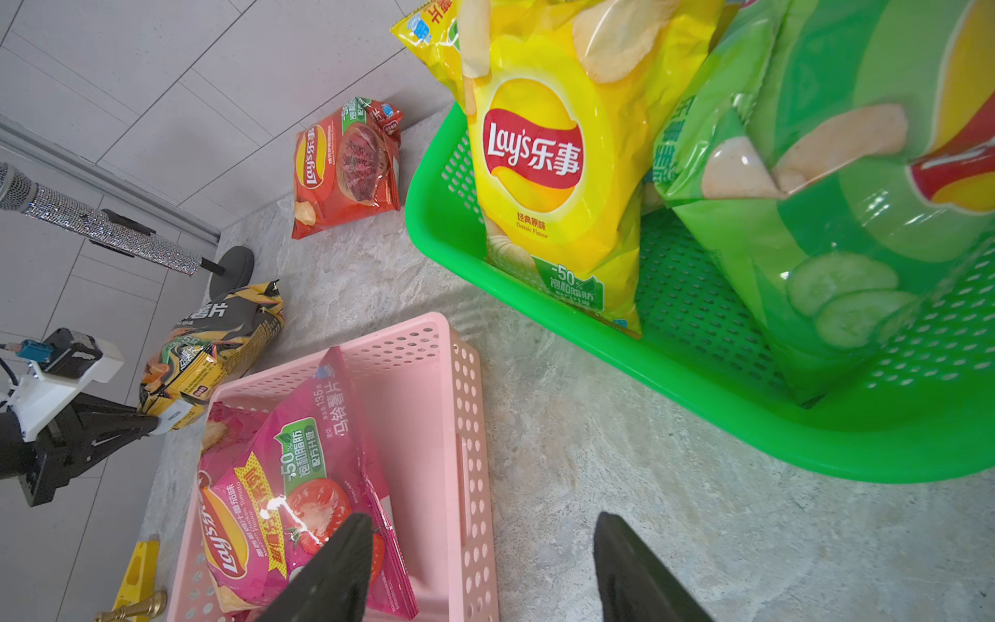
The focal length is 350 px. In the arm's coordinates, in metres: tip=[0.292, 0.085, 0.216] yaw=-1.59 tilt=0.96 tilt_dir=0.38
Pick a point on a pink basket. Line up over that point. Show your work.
Pink basket: pixel (412, 366)
Going straight down, the gripper lands at: (618, 499)
Error right in the image ~ -0.188 m
Error up in the image ~ 0.115 m
Image right, in the arm's axes = (cos(yaw), sin(yaw)) = (cos(-1.59), sin(-1.59)) = (-0.019, -1.000)
Image up, in the arm's axes = (-sin(yaw), cos(yaw)) = (1.000, -0.019)
Move = error right * image right + error up * image up = -0.188 * (-0.019, -1.000) + 0.115 * (1.000, -0.019) = (0.119, 0.186) m
Goal = tip + move = (0.292, 0.085) + (0.119, 0.186) = (0.411, 0.271) m
Length of the move = sqrt(0.119**2 + 0.186**2) = 0.221 m
Lined up before moving (within 0.02 m)? 0.221 >= 0.02, so no
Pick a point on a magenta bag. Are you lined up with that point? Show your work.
Magenta bag: pixel (288, 478)
Going straight down, the gripper lands at: (618, 499)
Error right in the image ~ -0.241 m
Error up in the image ~ 0.012 m
Image right, in the arm's axes = (cos(yaw), sin(yaw)) = (cos(-1.59), sin(-1.59)) = (-0.019, -1.000)
Image up, in the arm's axes = (-sin(yaw), cos(yaw)) = (1.000, -0.019)
Move = error right * image right + error up * image up = -0.241 * (-0.019, -1.000) + 0.012 * (1.000, -0.019) = (0.017, 0.241) m
Goal = tip + move = (0.292, 0.085) + (0.017, 0.241) = (0.309, 0.326) m
Length of the move = sqrt(0.017**2 + 0.241**2) = 0.242 m
Lined up (within 0.02 m)? 0.242 >= 0.02, so no
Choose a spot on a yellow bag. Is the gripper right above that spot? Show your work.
Yellow bag: pixel (578, 72)
Going straight down, the gripper lands at: (618, 499)
Error right in the image ~ 0.035 m, after correcting for the viewing angle (in raw pixels, the point is left of the landing spot)
Error up in the image ~ 0.183 m
Image right, in the arm's axes = (cos(yaw), sin(yaw)) = (cos(-1.59), sin(-1.59)) = (-0.019, -1.000)
Image up, in the arm's axes = (-sin(yaw), cos(yaw)) = (1.000, -0.019)
Move = error right * image right + error up * image up = 0.035 * (-0.019, -1.000) + 0.183 * (1.000, -0.019) = (0.182, -0.038) m
Goal = tip + move = (0.292, 0.085) + (0.182, -0.038) = (0.474, 0.047) m
Length of the move = sqrt(0.182**2 + (-0.038)**2) = 0.186 m
Lined up (within 0.02 m)? 0.186 >= 0.02, so no
